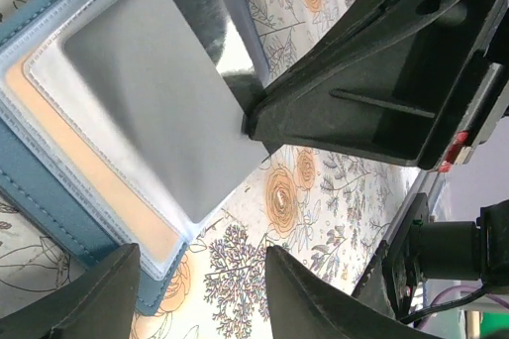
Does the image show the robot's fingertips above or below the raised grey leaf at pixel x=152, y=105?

below

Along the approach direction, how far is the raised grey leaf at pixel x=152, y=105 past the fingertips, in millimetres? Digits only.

35

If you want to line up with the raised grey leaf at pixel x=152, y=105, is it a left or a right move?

left

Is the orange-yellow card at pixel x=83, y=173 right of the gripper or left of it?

left

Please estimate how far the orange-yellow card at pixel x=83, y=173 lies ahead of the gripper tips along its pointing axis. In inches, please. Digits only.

0.3

